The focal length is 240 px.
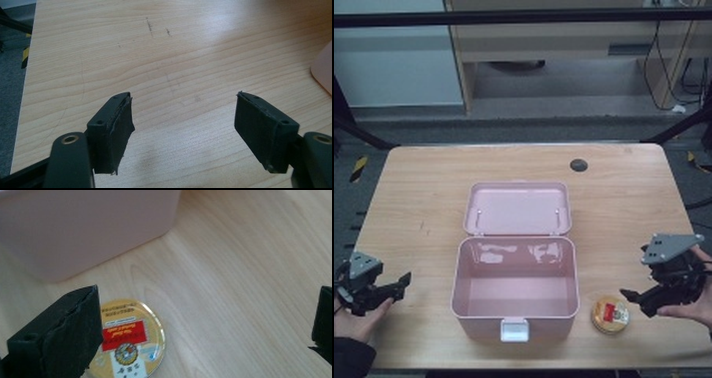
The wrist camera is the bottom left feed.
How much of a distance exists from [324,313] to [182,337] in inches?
6.27

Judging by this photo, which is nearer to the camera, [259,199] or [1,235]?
[1,235]

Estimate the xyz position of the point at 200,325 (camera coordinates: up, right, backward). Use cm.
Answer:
(-4.0, 3.4, -23.5)

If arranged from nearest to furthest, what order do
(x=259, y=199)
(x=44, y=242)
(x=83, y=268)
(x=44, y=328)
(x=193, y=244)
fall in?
1. (x=44, y=328)
2. (x=44, y=242)
3. (x=83, y=268)
4. (x=193, y=244)
5. (x=259, y=199)

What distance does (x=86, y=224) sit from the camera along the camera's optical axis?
0.181 m

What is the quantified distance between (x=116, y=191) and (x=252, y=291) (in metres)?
0.168

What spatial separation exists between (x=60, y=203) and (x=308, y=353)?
254 mm

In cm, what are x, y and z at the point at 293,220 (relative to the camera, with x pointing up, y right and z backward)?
(8.0, 16.2, -29.5)

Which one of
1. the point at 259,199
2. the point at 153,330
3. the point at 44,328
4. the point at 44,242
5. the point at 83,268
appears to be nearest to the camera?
the point at 44,328

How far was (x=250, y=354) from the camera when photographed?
229 millimetres

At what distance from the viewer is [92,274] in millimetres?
243

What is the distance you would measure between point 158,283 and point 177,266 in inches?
1.09

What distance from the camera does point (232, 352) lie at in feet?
0.748

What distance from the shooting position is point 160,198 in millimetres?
202

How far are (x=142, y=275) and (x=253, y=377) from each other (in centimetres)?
14.4

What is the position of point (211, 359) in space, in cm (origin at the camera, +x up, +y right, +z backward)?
(-7.0, 4.3, -22.4)

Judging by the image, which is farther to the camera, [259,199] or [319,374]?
[259,199]

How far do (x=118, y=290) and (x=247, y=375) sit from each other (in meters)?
0.147

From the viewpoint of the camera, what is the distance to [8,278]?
0.234m

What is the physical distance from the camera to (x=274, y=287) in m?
0.258

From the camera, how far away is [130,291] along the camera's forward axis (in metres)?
0.241

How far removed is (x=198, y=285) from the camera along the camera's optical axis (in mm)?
250

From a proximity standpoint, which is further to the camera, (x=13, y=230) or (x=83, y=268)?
(x=83, y=268)
